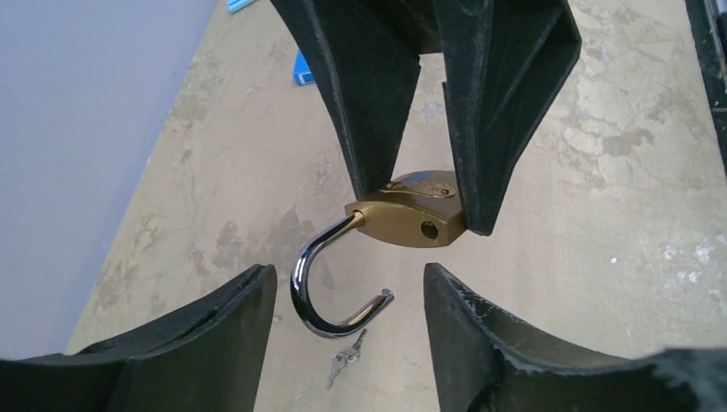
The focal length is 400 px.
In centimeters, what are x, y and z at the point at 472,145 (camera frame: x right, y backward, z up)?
(3.5, -12.7, 1.9)

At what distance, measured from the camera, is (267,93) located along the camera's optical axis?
586 millimetres

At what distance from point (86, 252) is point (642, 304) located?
634mm

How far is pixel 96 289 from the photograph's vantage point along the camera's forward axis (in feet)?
1.706

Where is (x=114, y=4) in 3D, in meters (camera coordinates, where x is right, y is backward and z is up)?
(-0.349, -0.556, 0.282)

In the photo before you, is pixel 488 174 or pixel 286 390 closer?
pixel 488 174

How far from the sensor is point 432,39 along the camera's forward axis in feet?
0.569

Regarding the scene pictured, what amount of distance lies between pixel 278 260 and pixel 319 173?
0.117 meters

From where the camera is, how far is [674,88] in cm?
40.7

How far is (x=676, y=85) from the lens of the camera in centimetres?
40.8

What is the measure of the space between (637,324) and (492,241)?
138mm

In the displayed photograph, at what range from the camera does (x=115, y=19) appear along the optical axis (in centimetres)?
55.8

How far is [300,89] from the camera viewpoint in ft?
1.868

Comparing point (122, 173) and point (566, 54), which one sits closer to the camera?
point (566, 54)

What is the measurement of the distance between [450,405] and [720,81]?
48.7cm

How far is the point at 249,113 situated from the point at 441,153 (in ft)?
0.959

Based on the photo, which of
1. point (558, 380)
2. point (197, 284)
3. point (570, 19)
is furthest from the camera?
point (197, 284)

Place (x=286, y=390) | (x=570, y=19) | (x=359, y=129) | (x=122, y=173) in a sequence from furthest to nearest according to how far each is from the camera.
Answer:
(x=122, y=173) > (x=286, y=390) > (x=359, y=129) > (x=570, y=19)

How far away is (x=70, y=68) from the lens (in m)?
0.504

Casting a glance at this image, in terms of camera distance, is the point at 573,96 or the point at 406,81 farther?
the point at 573,96

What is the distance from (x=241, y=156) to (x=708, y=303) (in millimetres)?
526

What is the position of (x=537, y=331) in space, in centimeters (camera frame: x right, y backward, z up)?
(3.8, -8.5, -2.7)

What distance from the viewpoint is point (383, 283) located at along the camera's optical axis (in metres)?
0.409
